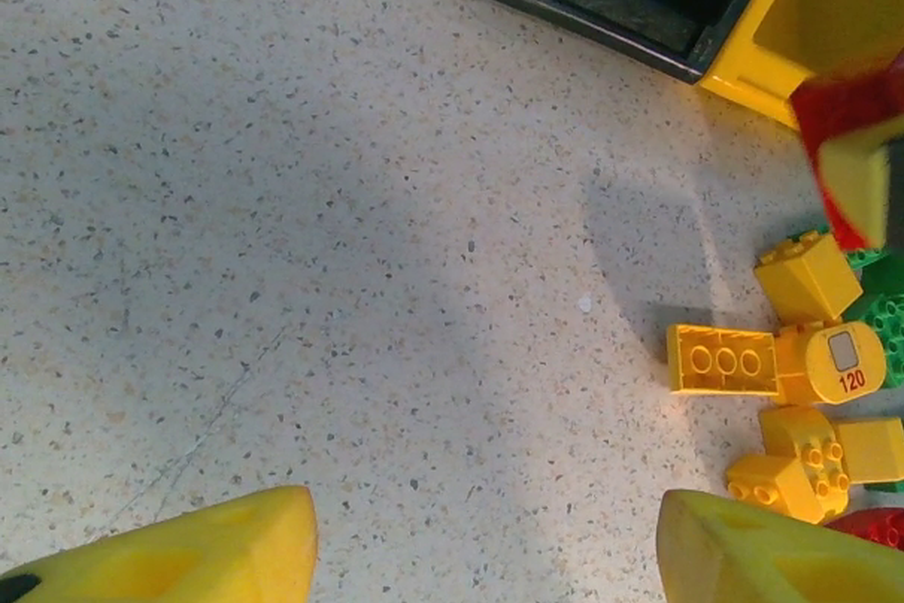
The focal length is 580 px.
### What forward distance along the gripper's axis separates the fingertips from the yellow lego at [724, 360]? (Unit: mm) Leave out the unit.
178

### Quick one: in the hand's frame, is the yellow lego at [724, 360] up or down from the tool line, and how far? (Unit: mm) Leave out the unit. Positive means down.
81

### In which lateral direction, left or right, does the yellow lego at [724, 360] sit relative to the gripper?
right

